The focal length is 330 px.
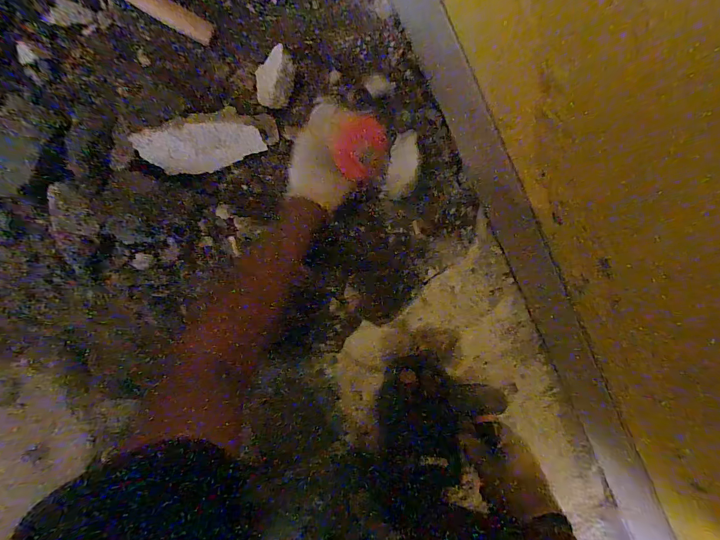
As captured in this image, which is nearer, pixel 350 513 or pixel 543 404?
pixel 350 513

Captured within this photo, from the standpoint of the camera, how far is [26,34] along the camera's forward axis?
0.44m

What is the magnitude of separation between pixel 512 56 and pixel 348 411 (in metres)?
0.56

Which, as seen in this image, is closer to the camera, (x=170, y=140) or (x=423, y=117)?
(x=170, y=140)

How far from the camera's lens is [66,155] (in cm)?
45.7

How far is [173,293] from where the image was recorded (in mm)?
508

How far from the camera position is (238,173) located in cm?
51.4

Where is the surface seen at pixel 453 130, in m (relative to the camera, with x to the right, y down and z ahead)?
(0.145, -0.216, 0.519)

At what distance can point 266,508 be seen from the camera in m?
0.42

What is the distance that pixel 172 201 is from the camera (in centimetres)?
49.0

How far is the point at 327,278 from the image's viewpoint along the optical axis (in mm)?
536

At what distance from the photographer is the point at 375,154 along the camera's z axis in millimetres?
530

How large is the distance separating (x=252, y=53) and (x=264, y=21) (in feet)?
0.19

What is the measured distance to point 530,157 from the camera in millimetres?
489

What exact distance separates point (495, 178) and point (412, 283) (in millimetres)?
207

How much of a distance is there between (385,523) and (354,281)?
331mm

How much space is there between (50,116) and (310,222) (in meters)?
0.38

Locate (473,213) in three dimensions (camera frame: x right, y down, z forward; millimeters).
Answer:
(182, -91, 534)

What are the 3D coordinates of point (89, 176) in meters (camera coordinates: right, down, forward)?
(-0.383, -0.132, 0.472)

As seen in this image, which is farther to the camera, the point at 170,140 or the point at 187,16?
the point at 187,16

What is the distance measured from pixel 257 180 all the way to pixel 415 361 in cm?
37.4
